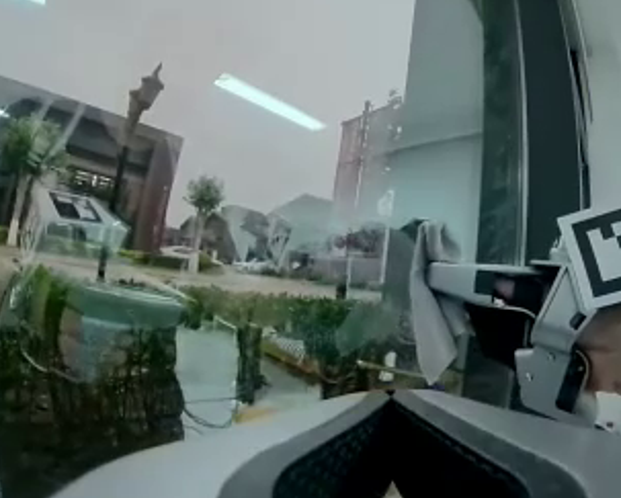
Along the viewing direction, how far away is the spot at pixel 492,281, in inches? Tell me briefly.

It's 8.0 in away.

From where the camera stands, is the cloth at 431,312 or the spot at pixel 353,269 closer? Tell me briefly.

Closer: the cloth at 431,312

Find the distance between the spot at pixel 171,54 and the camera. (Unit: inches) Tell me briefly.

I'd estimate 13.4 in.

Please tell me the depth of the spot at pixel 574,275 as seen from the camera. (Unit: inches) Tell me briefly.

I'd estimate 5.8 in.

